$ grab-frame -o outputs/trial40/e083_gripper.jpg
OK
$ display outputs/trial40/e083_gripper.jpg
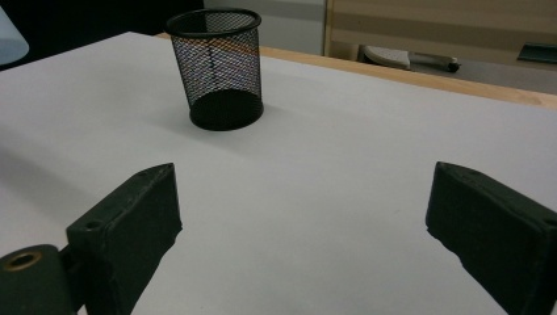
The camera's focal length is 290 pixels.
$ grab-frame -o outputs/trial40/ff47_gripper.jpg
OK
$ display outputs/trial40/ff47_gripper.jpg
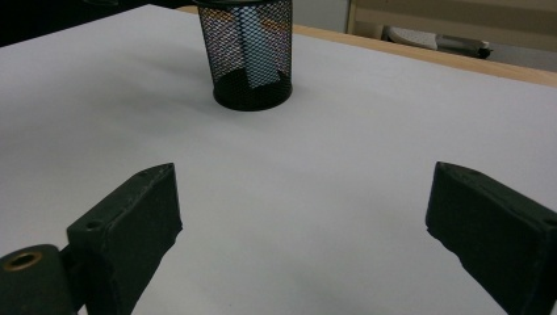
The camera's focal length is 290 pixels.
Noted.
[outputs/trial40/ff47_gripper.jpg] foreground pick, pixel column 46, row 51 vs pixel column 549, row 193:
pixel column 549, row 193
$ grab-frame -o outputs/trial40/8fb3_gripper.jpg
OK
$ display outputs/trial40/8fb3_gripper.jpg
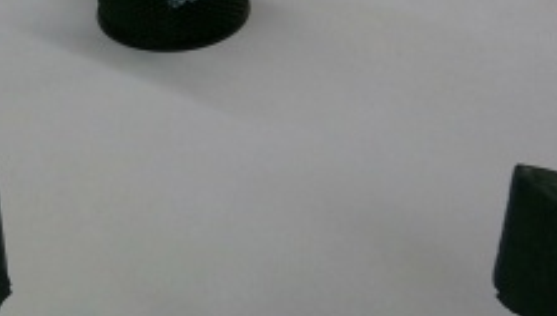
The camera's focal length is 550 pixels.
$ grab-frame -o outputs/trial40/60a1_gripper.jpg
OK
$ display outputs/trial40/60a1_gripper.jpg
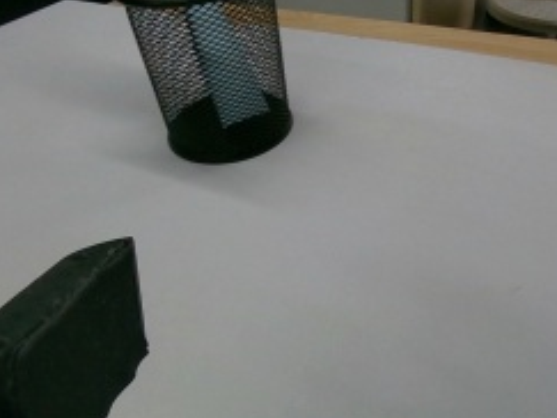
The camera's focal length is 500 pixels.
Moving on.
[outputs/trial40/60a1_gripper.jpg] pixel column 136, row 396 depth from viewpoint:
19 cm
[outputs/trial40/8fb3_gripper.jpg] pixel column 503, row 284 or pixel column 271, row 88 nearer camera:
pixel column 503, row 284
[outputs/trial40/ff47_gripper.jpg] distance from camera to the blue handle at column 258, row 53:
24 cm
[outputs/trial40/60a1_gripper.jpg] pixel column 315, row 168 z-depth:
29 cm
